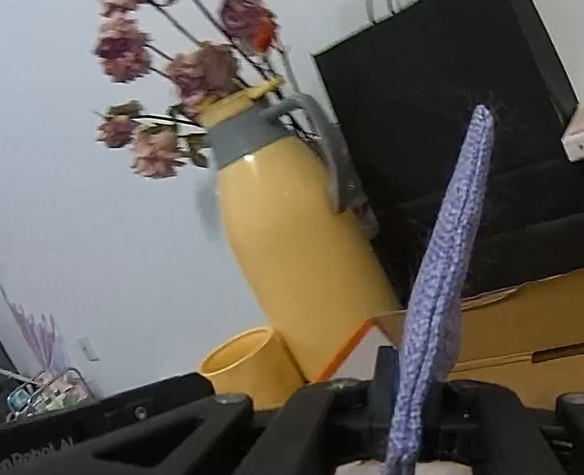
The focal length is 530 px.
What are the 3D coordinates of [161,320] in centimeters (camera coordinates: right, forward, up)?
(-32.2, 126.4, -20.0)

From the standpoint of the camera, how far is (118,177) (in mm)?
1129

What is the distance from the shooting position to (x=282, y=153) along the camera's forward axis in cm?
53.5

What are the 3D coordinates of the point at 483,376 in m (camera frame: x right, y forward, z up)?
(0.155, 0.410, -0.117)

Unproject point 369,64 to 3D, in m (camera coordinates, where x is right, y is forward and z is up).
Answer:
(0.081, 0.561, 0.190)

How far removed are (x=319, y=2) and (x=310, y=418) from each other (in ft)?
2.24

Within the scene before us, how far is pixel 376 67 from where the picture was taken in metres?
0.56

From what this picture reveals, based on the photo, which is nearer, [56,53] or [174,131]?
[174,131]

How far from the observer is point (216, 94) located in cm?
58.7

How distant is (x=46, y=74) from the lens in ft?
3.86

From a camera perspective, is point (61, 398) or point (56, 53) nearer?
point (56, 53)

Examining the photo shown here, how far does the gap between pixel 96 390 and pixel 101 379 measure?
0.12 metres

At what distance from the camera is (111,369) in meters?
1.61

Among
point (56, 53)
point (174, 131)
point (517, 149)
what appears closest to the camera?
point (517, 149)

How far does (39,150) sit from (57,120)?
0.553 feet

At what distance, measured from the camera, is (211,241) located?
1019 mm

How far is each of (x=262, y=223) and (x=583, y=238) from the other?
0.32 meters

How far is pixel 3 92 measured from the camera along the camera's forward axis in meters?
1.37

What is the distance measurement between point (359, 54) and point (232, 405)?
0.53m

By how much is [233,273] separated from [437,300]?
925 millimetres

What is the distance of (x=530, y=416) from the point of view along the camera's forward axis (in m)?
0.08

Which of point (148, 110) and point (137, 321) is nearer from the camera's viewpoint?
point (148, 110)

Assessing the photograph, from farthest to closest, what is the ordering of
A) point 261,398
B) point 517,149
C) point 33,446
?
point 261,398 → point 517,149 → point 33,446
